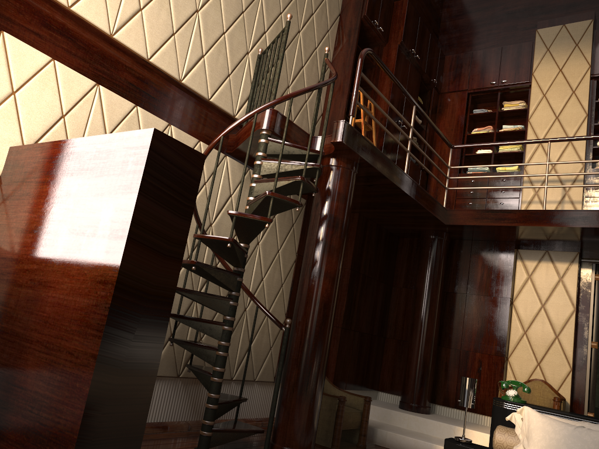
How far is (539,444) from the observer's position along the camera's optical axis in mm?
2473

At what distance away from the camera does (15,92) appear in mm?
2866

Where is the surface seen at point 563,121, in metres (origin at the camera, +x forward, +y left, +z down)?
(5.72, -2.91, -1.14)

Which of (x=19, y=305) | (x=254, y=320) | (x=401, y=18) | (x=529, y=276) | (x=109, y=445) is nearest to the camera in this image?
(x=109, y=445)

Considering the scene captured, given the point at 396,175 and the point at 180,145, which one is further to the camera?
the point at 396,175

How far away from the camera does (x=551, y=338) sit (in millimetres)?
5208

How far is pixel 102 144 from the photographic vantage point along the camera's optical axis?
2315mm

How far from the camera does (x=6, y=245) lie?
256 centimetres

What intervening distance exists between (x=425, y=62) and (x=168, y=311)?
5.17 m

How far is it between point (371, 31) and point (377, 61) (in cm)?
168

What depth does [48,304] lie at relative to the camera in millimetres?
2209

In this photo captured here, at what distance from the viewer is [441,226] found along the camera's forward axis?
5.48 m

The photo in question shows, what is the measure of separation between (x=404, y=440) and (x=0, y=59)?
4163 millimetres

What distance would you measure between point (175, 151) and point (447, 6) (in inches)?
255

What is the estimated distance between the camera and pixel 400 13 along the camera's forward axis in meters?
5.88

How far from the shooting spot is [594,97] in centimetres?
572

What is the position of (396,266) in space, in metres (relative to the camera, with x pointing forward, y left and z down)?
(6.27, -1.17, 0.51)

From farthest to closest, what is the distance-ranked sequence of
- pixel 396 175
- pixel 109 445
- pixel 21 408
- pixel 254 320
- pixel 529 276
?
pixel 529 276 → pixel 396 175 → pixel 254 320 → pixel 21 408 → pixel 109 445

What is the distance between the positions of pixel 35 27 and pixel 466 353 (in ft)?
16.0

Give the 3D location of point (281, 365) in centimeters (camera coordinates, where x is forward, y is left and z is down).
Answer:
(366, 13, 100)

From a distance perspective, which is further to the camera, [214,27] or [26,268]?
[214,27]

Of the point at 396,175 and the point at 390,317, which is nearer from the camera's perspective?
the point at 396,175

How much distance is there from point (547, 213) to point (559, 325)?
3.96 ft
